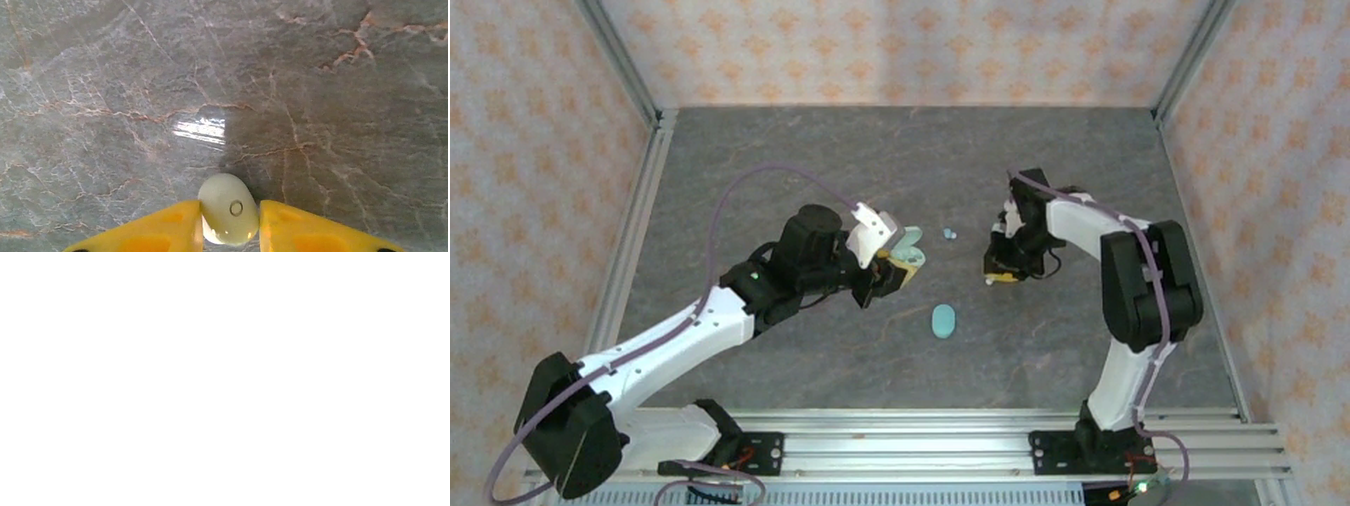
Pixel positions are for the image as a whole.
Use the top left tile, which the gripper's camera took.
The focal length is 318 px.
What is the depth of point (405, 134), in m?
0.07
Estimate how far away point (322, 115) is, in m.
0.08
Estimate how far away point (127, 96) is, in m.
0.10
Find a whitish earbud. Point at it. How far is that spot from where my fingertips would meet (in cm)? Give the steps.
Where the fingertips would meet: pixel (232, 215), depth ~ 9.3 cm
Whitish earbud: pixel (228, 219), depth ~ 8.9 cm
Ahead = object depth - fingertip depth = 8.9 - 9.3 = -0.4 cm
Right of the fingertips ~ -0.1 cm
Down from the fingertips ~ -0.1 cm
Total distance = sqrt(ahead**2 + right**2 + down**2) = sqrt((-0.4)**2 + (-0.1)**2 + (-0.1)**2) = 0.4 cm
